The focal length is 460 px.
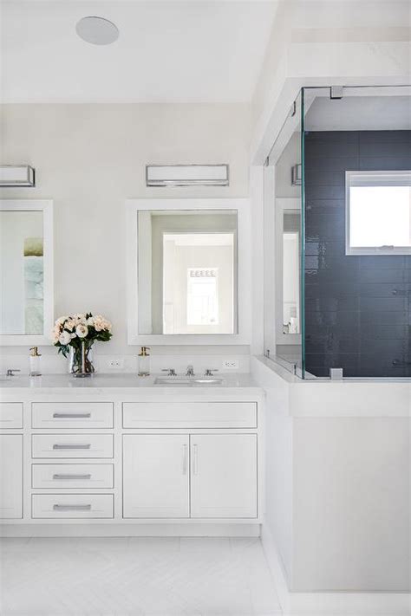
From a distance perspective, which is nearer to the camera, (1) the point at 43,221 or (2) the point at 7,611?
(2) the point at 7,611

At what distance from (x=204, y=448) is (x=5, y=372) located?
1.53 m

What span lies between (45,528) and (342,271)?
2238 mm

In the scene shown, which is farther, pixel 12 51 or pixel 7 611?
pixel 12 51

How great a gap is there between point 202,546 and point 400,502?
1197 mm

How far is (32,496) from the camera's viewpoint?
2.66 m

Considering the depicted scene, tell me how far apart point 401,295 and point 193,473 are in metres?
1.52

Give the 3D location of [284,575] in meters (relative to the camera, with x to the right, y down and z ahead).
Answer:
(0.35, 1.17, 2.02)

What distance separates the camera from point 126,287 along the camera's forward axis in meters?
3.20

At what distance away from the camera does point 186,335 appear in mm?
3160

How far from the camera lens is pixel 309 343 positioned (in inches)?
76.6

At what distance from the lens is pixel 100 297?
3201mm

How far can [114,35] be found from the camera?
239 cm

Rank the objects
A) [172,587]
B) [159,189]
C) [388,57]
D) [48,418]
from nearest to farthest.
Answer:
[388,57] → [172,587] → [48,418] → [159,189]

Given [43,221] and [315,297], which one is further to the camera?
[43,221]

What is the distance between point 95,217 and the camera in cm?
320

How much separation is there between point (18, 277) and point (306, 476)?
233 cm

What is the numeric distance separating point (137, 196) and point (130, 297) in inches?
27.8

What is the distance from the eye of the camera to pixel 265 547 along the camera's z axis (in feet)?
8.21

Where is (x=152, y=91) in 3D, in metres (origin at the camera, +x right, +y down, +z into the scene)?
(-0.35, -1.43, 3.04)

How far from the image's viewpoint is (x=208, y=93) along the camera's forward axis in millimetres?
3070

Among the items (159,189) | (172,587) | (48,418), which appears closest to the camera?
(172,587)

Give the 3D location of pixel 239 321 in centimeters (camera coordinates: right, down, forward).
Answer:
(24, 10, 317)
